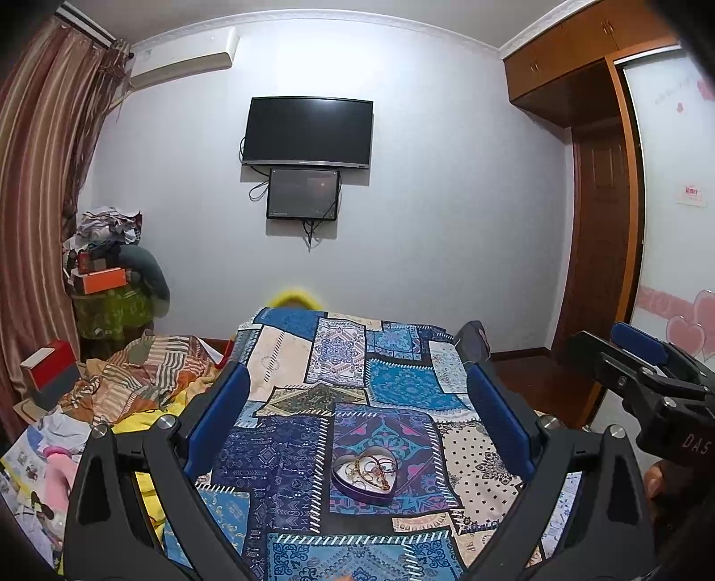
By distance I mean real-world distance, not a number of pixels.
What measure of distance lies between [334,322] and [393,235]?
0.845 meters

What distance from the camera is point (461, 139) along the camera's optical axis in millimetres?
1541

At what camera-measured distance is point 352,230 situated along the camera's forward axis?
5.252ft

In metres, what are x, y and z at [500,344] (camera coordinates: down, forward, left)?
(0.450, 1.944, -1.128)

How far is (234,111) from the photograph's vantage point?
133.0 centimetres

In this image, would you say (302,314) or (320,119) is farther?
(320,119)

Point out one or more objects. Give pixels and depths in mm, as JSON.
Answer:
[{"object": "patchwork cloth", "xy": [286, 452], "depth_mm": 382}, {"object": "dark television", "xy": [309, 132], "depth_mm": 1366}, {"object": "heart-shaped tin", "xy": [364, 476], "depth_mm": 337}]

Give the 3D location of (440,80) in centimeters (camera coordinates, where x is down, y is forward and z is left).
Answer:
(-142.8, 142.4, -56.4)

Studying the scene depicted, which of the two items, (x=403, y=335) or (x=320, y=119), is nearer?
(x=403, y=335)

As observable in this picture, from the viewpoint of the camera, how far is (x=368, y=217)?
1594mm

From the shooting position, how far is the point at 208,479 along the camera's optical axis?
336 mm

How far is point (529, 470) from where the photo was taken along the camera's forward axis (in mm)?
62

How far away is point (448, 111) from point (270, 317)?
5.488ft

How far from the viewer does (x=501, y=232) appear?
172.1 cm

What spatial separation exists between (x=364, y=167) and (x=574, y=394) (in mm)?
2126

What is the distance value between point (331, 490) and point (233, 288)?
148.6cm

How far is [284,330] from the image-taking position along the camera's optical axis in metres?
0.861
